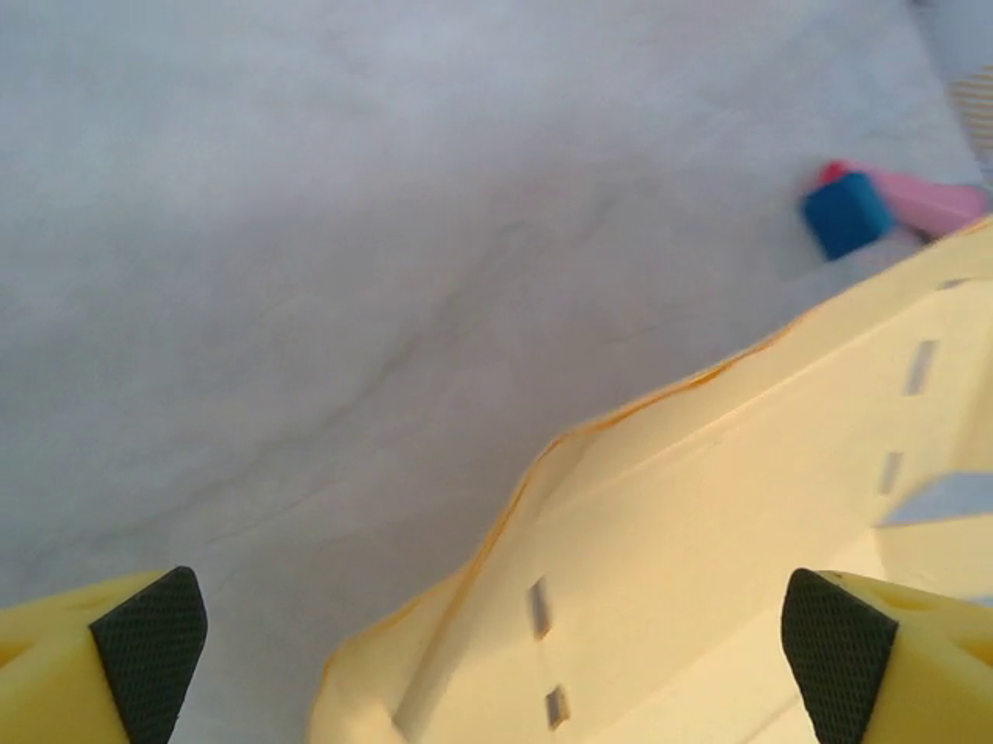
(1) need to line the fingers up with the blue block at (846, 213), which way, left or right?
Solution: right
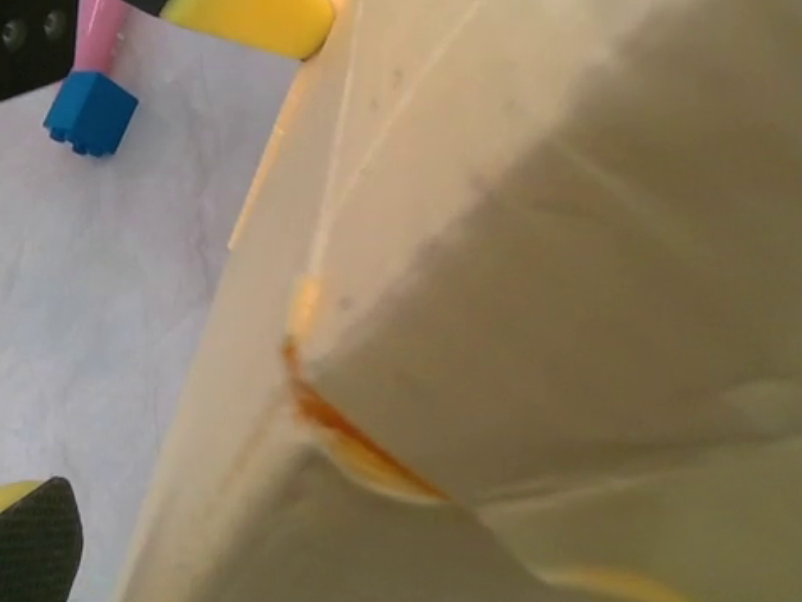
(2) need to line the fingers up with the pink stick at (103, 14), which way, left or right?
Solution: left
